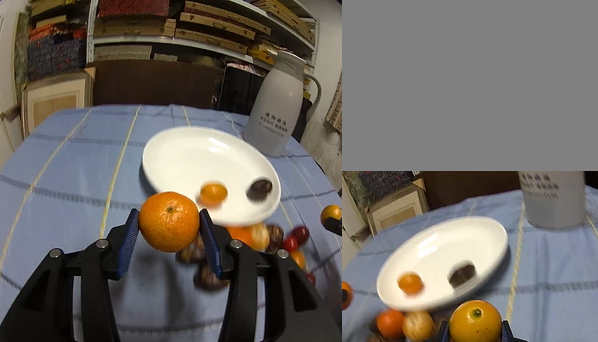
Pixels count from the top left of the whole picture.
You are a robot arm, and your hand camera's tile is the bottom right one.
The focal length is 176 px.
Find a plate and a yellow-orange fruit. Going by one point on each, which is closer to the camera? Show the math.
Plate: at (432, 246), depth ~ 38.6 cm
Yellow-orange fruit: at (476, 326), depth ~ 10.3 cm
Compare the depths: 10.3 < 38.6
Closer to the camera: yellow-orange fruit
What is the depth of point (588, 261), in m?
0.23
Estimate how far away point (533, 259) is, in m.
0.27
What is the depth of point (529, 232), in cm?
32.9
